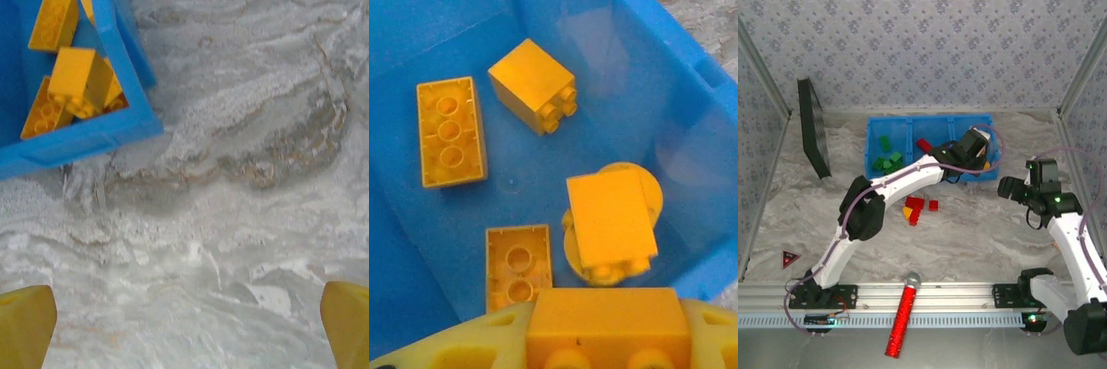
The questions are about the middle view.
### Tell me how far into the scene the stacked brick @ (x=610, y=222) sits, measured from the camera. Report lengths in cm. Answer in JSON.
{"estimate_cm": 16.3}

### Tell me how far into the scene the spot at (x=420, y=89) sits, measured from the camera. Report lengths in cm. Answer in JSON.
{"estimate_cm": 23.7}

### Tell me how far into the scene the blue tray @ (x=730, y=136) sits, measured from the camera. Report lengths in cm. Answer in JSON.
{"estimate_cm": 13.1}

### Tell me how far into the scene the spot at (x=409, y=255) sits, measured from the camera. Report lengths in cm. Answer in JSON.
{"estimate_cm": 21.2}

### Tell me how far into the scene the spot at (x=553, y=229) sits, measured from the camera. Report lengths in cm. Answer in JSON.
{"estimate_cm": 22.7}

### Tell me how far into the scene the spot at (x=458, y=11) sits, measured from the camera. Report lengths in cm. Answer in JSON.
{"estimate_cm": 25.6}

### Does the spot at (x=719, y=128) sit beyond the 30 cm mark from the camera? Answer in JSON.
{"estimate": false}

